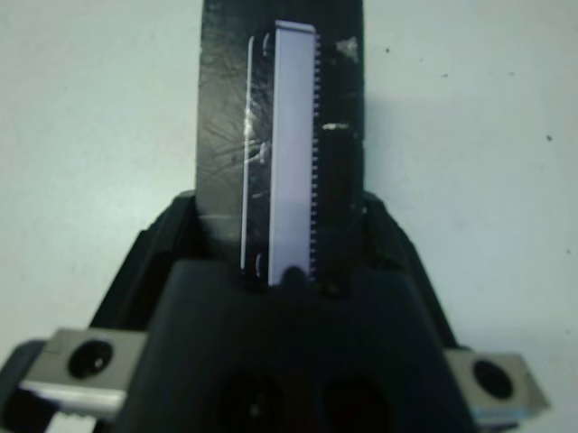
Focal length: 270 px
Query: If you stretched a string from the spot at (93,130) straight to the spot at (335,318), how long would it be? Use a full sentence.
Result: From the spot at (93,130) to the spot at (335,318) it is 12.0 centimeters.
Query: Is the spot at (444,219) nearer to the camera than the spot at (219,295), or the other way round? Use a full sentence.
Result: Of the spot at (219,295) and the spot at (444,219), the one in front from the camera's view is the spot at (219,295).
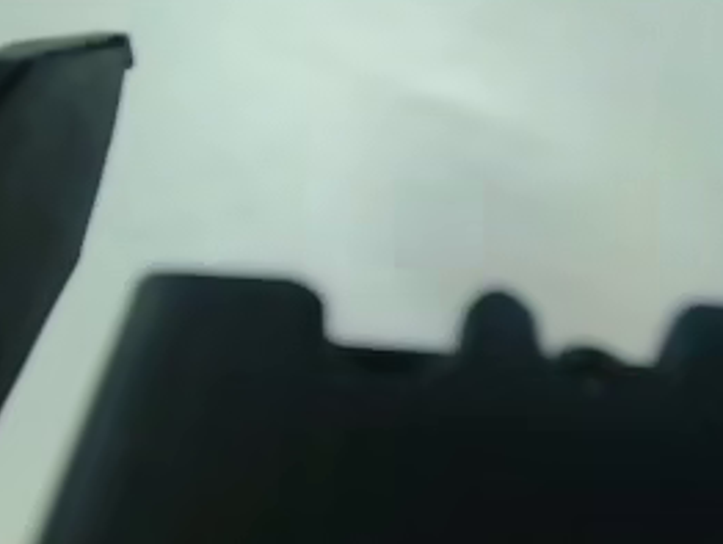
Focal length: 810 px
Query: If you stretched a string from the spot at (233,230) straight to the spot at (445,84), how long would it be? Use a full sentence.
Result: From the spot at (233,230) to the spot at (445,84) it is 4.8 centimeters.
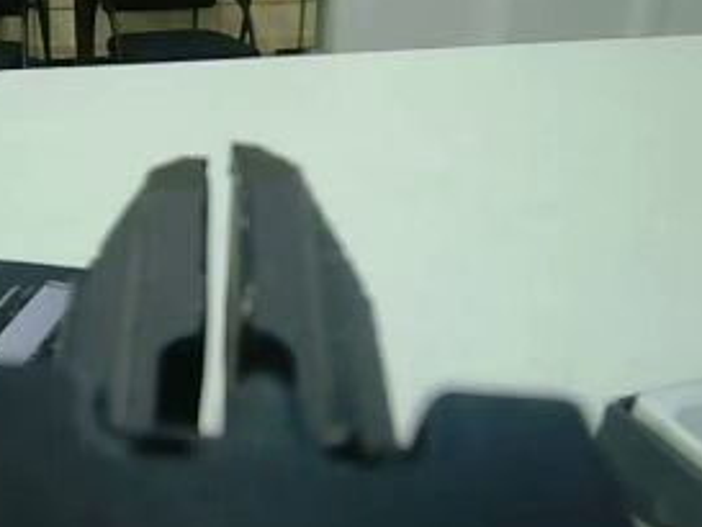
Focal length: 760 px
Query: If you stretched a string from the spot at (135,170) straight to the spot at (127,34), how long would it be? Use a full sentence.
Result: From the spot at (135,170) to the spot at (127,34) it is 230.8 centimeters.
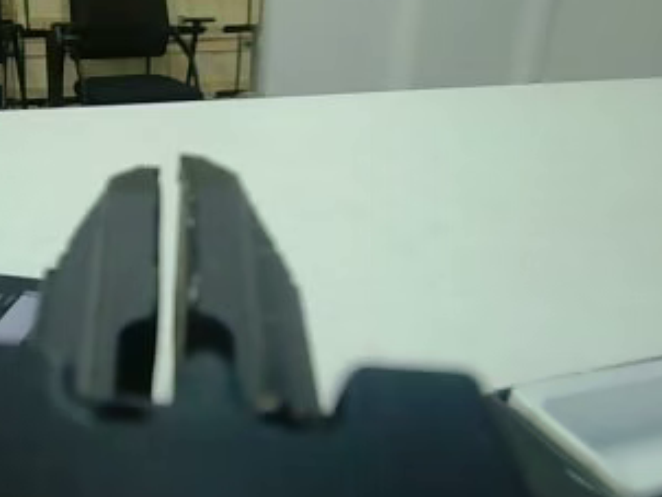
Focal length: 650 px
Query: If you stretched a string from the spot at (334,66) straight to the spot at (393,281), how long would it be? Use a full sentence.
Result: From the spot at (334,66) to the spot at (393,281) it is 270.7 centimeters.
